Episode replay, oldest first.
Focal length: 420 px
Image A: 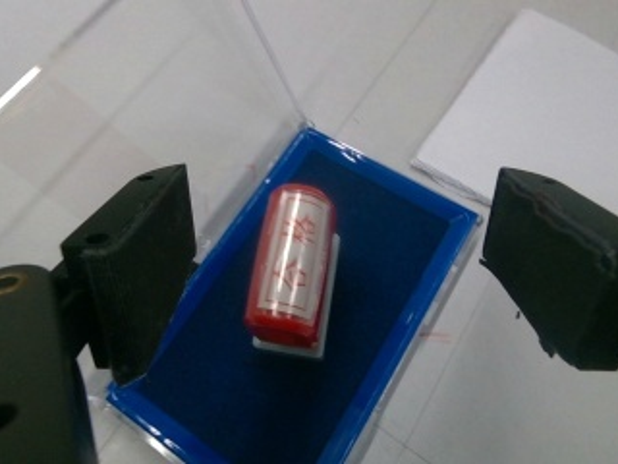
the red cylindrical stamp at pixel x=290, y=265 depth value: 10.5 centimeters
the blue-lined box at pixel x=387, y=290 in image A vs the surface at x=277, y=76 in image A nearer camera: the blue-lined box at pixel x=387, y=290 in image A
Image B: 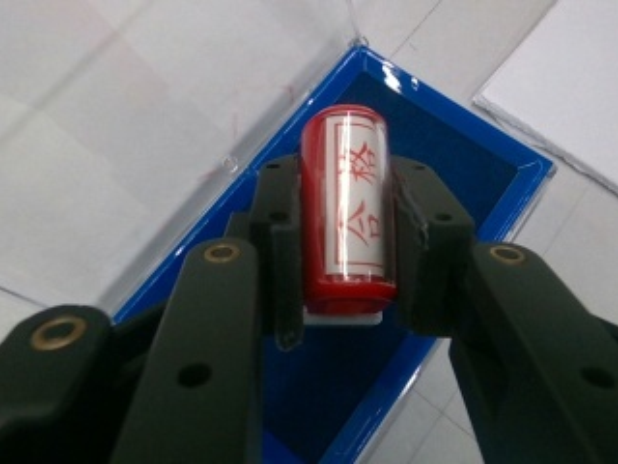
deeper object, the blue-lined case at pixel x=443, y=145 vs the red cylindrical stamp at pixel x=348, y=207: the blue-lined case
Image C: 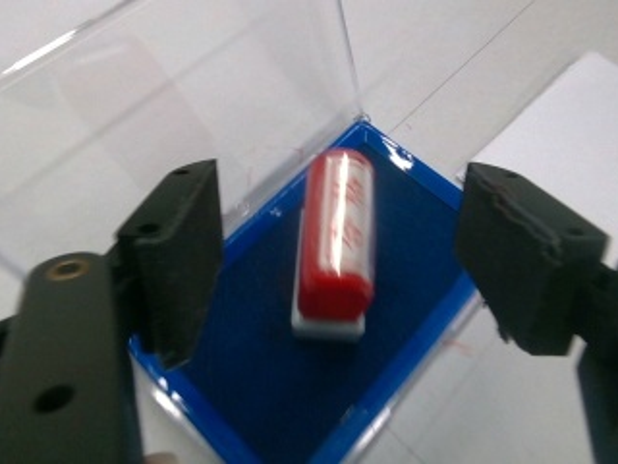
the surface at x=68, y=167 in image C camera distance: 19.1 centimeters
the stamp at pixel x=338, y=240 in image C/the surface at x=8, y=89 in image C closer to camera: the stamp at pixel x=338, y=240 in image C
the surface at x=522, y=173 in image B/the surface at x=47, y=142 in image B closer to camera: the surface at x=522, y=173 in image B
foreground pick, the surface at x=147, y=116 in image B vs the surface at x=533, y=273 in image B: the surface at x=533, y=273 in image B
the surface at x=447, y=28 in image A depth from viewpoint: 21.9 centimeters
